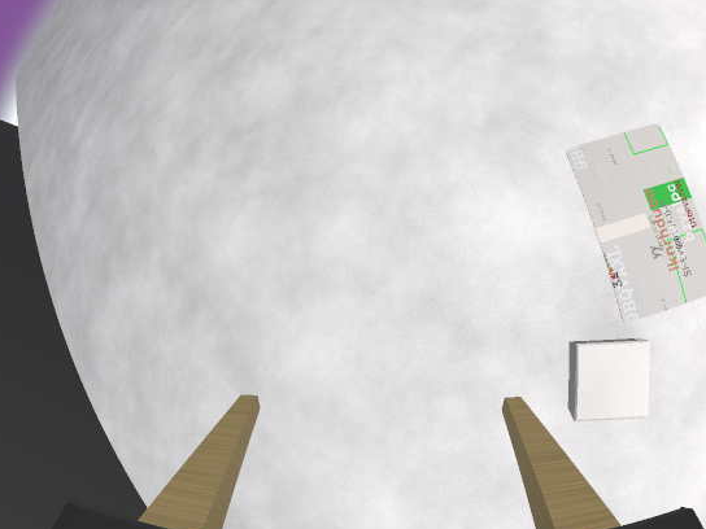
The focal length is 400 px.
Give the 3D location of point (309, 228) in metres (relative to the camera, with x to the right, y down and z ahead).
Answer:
(-0.024, -0.020, 0.221)

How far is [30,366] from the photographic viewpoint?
40.4cm

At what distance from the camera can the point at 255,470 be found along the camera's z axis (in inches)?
8.42

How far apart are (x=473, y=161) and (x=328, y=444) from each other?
16.3 centimetres

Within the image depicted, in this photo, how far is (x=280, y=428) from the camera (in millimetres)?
210

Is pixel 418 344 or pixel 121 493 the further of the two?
pixel 121 493

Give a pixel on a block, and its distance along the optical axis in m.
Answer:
[608,379], 0.121 m

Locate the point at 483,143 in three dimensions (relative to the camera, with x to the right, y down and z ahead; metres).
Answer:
(0.064, -0.061, 0.186)

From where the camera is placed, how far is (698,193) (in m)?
0.136

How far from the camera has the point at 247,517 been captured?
0.212 m

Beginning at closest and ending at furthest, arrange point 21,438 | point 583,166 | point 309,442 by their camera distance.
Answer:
point 583,166 → point 309,442 → point 21,438

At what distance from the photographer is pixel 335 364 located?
0.202 meters

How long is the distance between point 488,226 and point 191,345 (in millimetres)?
198

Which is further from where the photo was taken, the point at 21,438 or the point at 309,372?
the point at 21,438

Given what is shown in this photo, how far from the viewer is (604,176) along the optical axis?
15.7 cm

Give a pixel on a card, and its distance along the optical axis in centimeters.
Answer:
(644, 222), 14.6 centimeters

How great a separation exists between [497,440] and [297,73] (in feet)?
0.813

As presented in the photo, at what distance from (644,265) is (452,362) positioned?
0.328ft

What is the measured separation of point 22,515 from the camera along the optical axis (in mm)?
246
